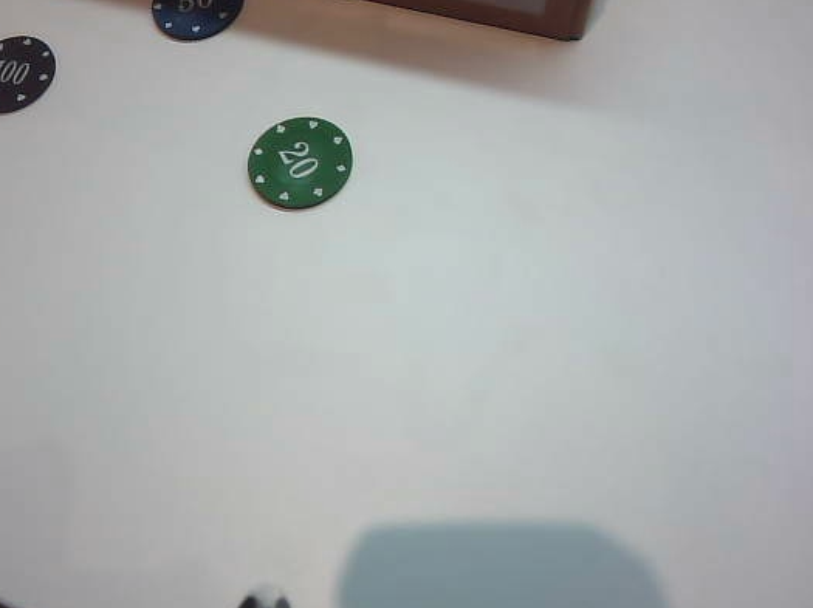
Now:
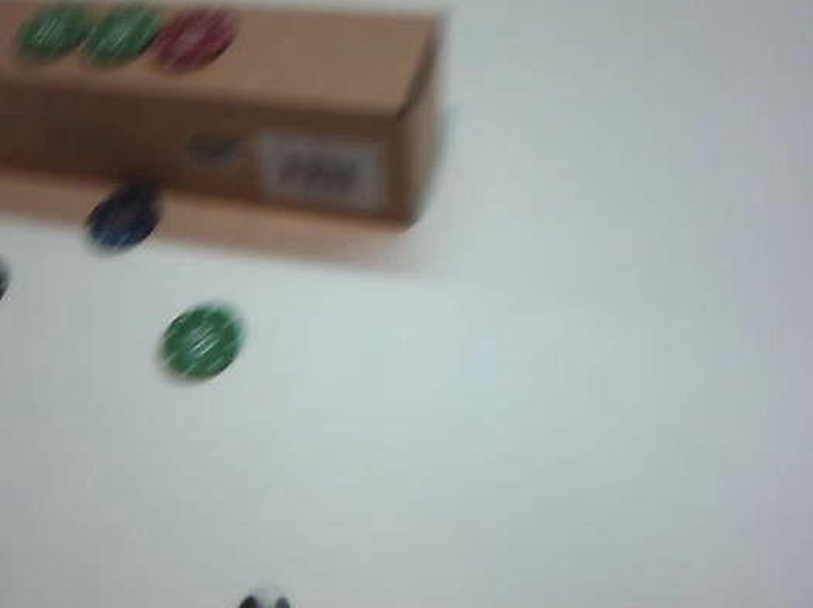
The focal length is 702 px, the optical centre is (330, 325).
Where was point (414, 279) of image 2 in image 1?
[574, 108]
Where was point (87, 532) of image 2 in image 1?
[153, 374]
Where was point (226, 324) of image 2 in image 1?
[334, 142]
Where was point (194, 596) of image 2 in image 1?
[280, 461]
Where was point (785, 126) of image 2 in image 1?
out of view
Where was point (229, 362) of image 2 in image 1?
[335, 191]
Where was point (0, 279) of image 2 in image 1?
[49, 60]
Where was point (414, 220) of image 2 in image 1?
[580, 32]
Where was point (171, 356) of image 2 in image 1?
[261, 174]
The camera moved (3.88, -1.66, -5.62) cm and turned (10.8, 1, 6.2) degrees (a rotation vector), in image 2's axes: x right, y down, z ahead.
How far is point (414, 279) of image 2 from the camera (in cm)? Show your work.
In image 1: (574, 108)
Lens distortion: small
Without the rotation = (574, 108) rotated by (-10.8, -1, -6.2) degrees = (534, 224)
Shift in x = 534 - 414 = 120 px
Pixels from centre = 534 - 330 = 204 px
Depth = (focal length · move right - pixels from centre · move ahead) / shift = (702 · 3.88 - 204 · (-5.62)) / 120 = (2723.76 - (-1146.48)) / 120 = 3870.24 / 120 = 32.3 cm
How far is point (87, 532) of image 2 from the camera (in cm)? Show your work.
In image 1: (153, 374)
Lens distortion: small
Without the rotation = (153, 374) rotated by (-10.8, -1, -6.2) degrees = (147, 531)
Shift in x = 147 - 87 = 60 px
Pixels from centre = 147 - 330 = -183 px
Depth = (focal length · move right - pixels from centre · move ahead) / shift = (702 · 3.88 - (-183) · (-5.62)) / 60 = (2723.76 - 1028.46) / 60 = 1695.3 / 60 = 28.3 cm
